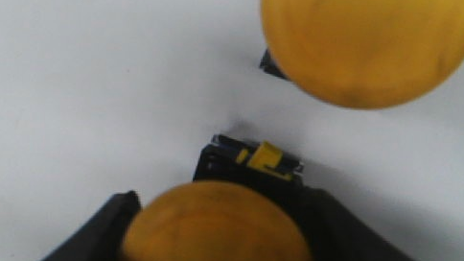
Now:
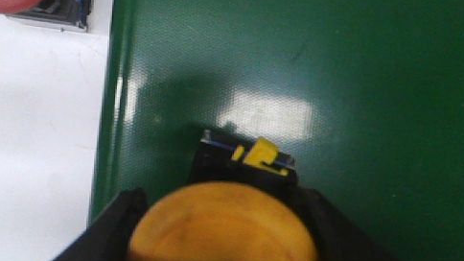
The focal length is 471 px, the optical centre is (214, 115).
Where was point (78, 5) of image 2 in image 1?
out of view
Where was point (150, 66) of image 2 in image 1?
out of view
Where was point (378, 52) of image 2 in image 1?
out of view
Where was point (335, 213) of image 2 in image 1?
on the gripper
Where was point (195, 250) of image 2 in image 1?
moved
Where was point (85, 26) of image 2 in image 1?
out of view
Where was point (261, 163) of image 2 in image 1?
moved
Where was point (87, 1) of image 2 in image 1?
out of view
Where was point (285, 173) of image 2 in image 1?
moved
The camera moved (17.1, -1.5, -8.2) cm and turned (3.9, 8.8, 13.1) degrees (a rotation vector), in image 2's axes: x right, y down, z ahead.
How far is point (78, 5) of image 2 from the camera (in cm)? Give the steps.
Match in image 1: out of view, so can't triangulate
Depth by eye ~ 21.6 cm
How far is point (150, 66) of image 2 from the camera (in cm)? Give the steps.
Match in image 1: out of view, so can't triangulate
Depth by eye ~ 17.8 cm
